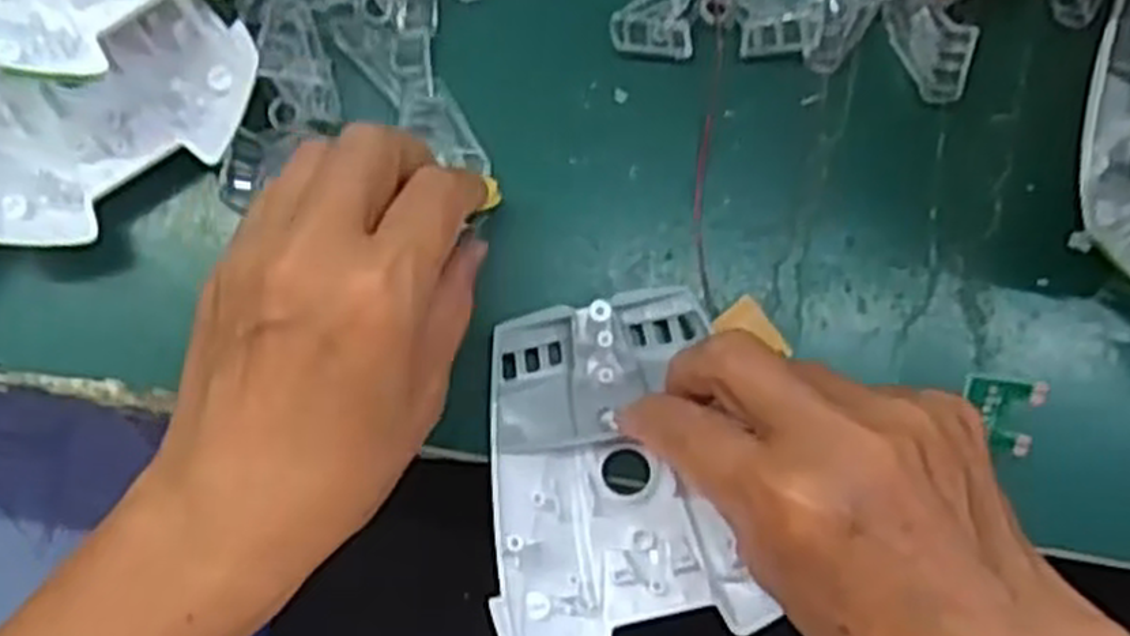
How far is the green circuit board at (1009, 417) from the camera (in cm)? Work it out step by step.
Edges: (964, 396), (1044, 396)
True span ≈ 2.5 cm
Span in pixels = 1044 − 964 = 80 px
Focal length ≈ 1090 px
Depth = focal length × true span ÷ span in pixels = 1090 × 2.5 ÷ 80 = 34.1 cm
